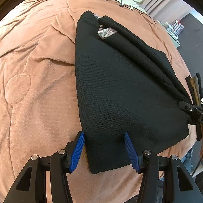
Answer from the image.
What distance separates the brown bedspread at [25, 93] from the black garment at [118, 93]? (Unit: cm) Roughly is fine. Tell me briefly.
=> Going straight from the brown bedspread at [25, 93] to the black garment at [118, 93] covers 13 centimeters.
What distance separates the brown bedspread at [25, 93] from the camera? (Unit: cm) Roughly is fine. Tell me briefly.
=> The distance between the lens and the brown bedspread at [25, 93] is 10 centimeters.
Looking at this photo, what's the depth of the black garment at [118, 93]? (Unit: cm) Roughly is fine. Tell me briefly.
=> In camera coordinates, the black garment at [118, 93] has a depth of 13 centimeters.
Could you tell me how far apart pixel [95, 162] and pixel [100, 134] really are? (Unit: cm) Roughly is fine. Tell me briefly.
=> A string stretched from pixel [95, 162] to pixel [100, 134] would measure 4 centimeters.
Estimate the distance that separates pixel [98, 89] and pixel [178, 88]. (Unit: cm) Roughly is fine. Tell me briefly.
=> The vector from pixel [98, 89] to pixel [178, 88] has a length of 22 centimeters.
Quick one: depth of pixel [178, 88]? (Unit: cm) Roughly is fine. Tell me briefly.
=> The range from the camera to pixel [178, 88] is 19 centimeters.
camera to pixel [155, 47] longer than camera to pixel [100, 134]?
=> yes
